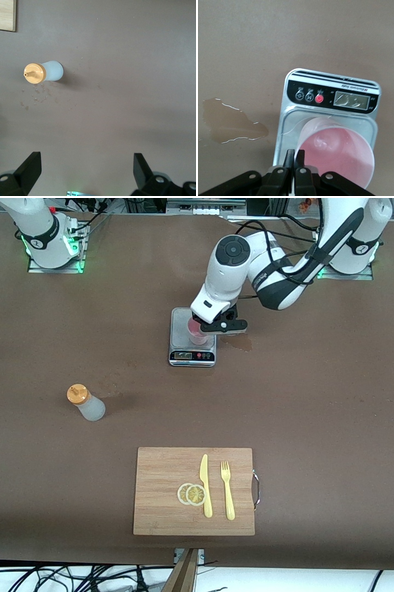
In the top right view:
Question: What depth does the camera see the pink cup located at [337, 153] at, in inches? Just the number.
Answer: 8.5

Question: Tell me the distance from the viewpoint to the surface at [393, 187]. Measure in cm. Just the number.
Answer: 28.8

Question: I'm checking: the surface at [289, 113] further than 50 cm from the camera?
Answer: nope

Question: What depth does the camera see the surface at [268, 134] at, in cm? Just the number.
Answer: 26.0

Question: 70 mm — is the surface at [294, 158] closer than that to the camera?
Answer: nope

